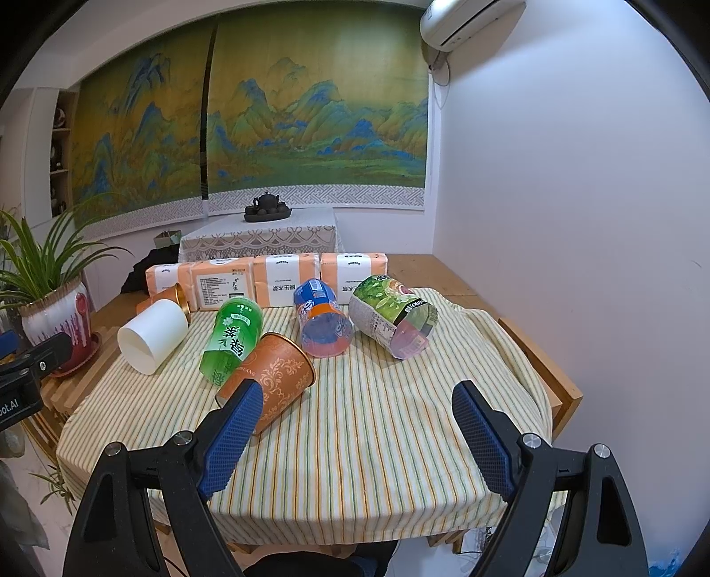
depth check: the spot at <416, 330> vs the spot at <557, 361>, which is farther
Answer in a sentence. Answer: Of the pair the spot at <416, 330> and the spot at <557, 361>, the one farther out is the spot at <557, 361>.
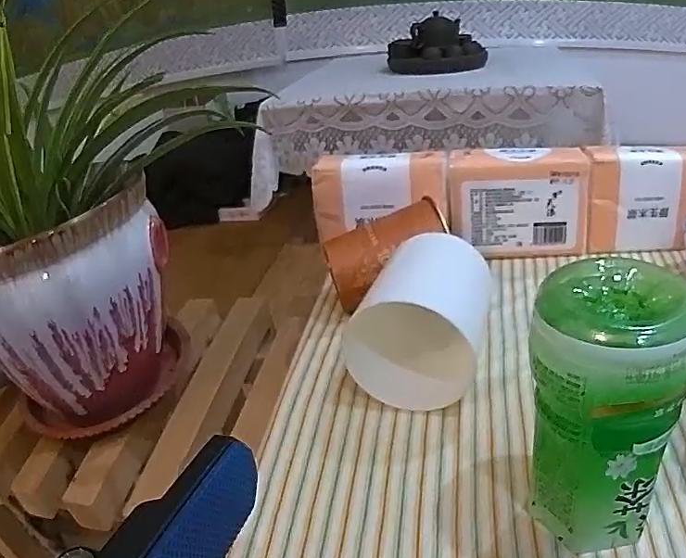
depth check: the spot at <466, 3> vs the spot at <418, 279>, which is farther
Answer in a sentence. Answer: Of the pair the spot at <466, 3> and the spot at <418, 279>, the one farther out is the spot at <466, 3>.
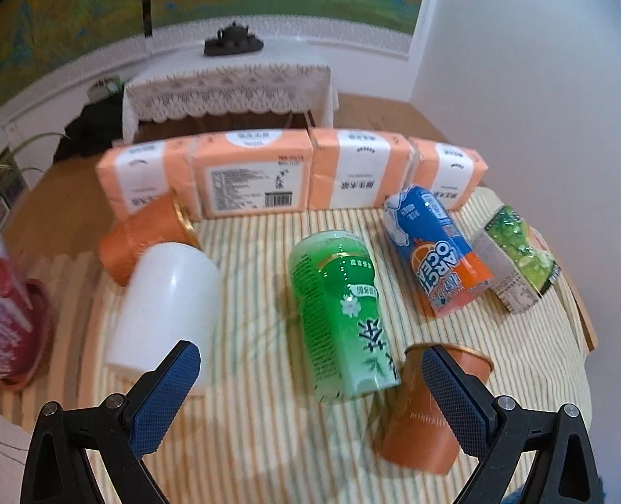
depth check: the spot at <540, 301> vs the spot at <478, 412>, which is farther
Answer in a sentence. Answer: Of the pair the spot at <540, 301> and the spot at <478, 412>, the one farther out is the spot at <540, 301>.
